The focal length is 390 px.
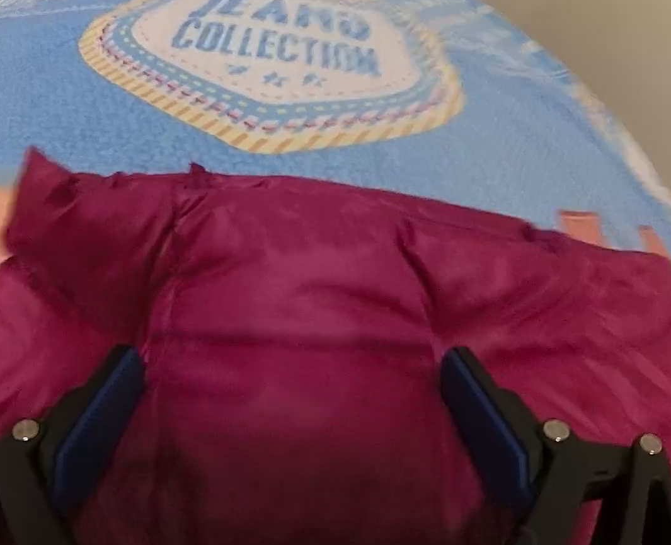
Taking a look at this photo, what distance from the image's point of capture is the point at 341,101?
0.241 metres

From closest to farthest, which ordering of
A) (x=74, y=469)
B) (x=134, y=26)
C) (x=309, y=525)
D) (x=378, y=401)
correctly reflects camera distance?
(x=74, y=469) < (x=309, y=525) < (x=378, y=401) < (x=134, y=26)

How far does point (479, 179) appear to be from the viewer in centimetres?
23.2

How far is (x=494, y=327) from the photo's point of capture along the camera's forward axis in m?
0.136

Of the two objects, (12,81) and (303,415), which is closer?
(303,415)

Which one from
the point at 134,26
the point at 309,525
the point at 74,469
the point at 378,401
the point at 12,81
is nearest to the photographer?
the point at 74,469

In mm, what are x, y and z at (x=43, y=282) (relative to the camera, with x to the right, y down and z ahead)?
(-106, 6, 112)

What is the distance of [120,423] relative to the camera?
0.276ft

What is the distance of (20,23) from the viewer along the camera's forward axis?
0.220 metres

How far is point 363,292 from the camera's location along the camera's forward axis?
11.8 centimetres

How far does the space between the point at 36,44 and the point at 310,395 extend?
34.0cm

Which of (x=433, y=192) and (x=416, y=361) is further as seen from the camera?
(x=433, y=192)

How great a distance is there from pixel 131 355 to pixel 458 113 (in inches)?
11.14

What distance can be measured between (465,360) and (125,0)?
42.3cm

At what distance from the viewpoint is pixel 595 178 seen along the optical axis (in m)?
0.293

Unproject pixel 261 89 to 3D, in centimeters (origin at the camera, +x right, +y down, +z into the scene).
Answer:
(-4.6, -12.0, 22.8)

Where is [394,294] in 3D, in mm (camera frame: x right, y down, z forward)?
(18, 7, 121)

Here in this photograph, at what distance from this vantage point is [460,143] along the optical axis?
0.251 metres

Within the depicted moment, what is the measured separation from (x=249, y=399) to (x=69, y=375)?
0.203 ft

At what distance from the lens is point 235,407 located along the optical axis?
97 millimetres

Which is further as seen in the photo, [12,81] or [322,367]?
[12,81]

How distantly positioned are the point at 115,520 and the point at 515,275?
0.153 metres

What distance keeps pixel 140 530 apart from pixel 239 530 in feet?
0.086
